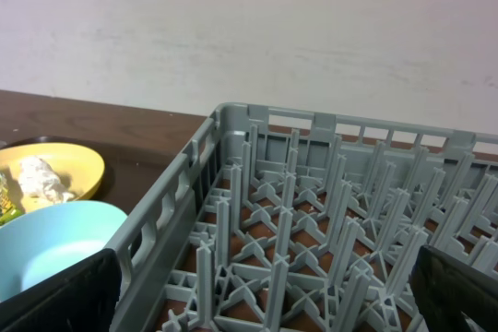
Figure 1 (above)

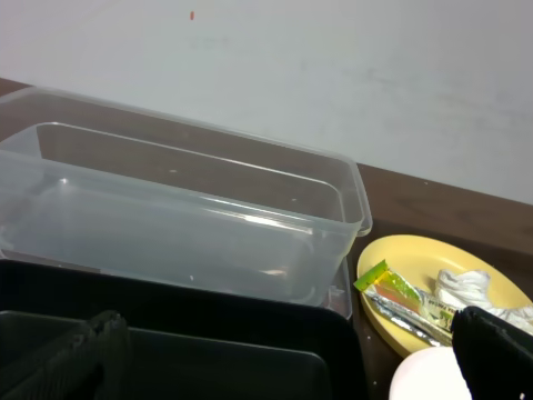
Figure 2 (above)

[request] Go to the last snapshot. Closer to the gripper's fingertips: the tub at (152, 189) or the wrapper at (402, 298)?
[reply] tub
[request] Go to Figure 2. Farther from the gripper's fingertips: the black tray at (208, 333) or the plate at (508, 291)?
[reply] plate
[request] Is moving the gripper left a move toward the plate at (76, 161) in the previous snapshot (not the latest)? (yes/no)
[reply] Yes
